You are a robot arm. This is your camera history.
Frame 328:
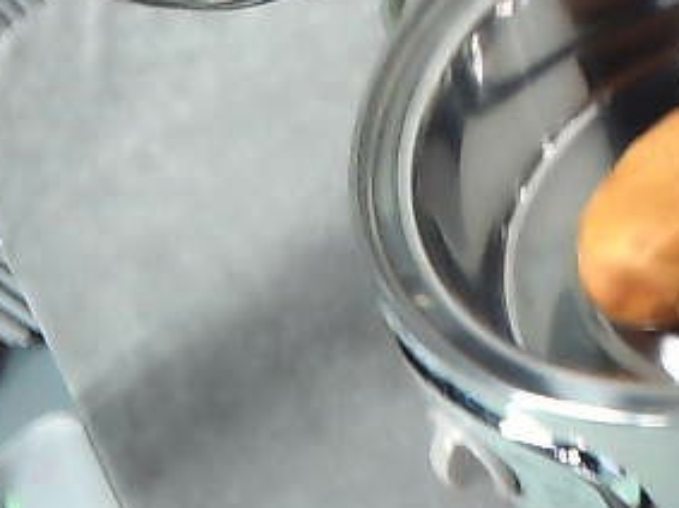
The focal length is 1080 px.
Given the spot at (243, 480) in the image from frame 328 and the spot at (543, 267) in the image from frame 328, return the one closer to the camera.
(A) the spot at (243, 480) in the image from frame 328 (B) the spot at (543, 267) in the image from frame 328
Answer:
(B)
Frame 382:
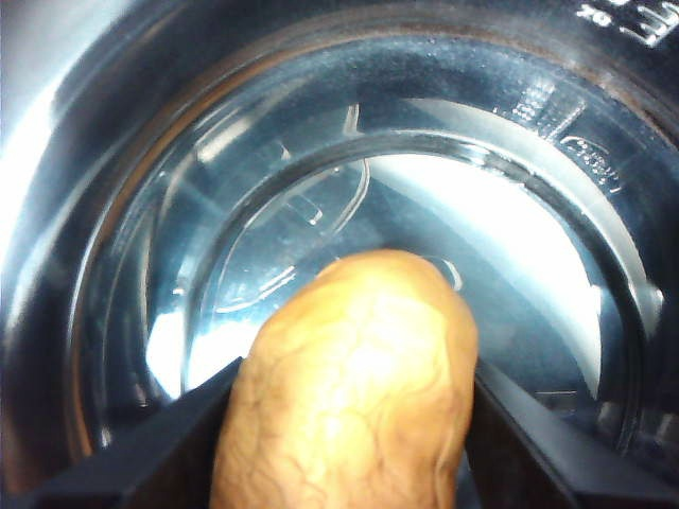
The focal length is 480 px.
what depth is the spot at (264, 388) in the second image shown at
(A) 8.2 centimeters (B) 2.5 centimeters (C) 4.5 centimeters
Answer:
(A)
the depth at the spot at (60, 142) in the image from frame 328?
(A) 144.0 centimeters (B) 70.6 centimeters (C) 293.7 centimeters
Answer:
(B)
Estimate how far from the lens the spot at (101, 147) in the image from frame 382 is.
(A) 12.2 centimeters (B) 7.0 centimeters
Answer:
(A)
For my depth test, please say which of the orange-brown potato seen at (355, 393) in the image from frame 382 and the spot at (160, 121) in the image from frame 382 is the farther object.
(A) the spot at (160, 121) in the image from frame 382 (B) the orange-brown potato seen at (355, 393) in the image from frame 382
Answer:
(A)
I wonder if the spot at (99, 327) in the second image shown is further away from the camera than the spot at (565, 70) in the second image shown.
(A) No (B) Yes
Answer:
(B)
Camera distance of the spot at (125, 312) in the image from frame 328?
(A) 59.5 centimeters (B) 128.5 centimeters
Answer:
(A)
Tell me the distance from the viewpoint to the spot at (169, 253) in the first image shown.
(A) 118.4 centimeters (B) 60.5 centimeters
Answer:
(B)
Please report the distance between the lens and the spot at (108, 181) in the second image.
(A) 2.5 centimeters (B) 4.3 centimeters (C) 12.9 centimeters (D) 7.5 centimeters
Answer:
(C)
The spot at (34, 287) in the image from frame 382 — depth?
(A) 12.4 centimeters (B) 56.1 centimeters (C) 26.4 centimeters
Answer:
(A)
